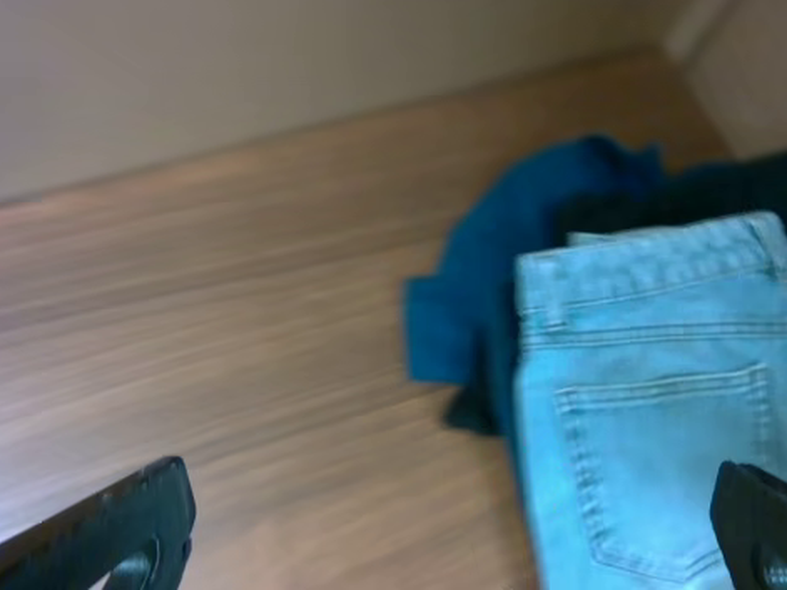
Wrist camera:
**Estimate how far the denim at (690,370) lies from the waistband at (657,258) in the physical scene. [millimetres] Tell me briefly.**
Roughly 75 millimetres in a straight line.

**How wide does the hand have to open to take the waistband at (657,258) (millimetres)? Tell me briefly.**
42 millimetres

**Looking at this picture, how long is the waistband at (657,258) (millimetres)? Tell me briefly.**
It measures roughly 182 millimetres.

